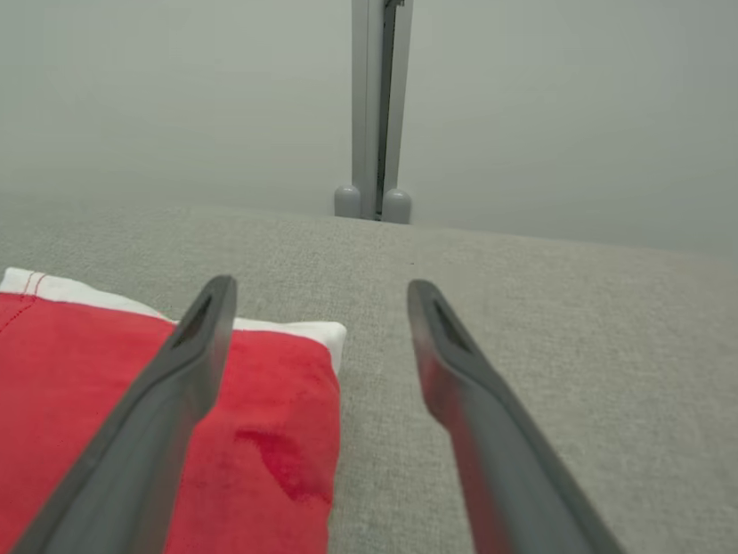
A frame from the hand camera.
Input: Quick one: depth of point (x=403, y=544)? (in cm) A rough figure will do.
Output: 15
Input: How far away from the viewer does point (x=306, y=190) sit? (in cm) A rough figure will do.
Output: 63
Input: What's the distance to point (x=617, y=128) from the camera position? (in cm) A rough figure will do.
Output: 51
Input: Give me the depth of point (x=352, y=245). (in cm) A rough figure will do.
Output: 30
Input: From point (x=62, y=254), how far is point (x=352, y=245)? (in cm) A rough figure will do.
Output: 20
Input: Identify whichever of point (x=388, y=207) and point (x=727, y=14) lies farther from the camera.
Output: point (x=388, y=207)
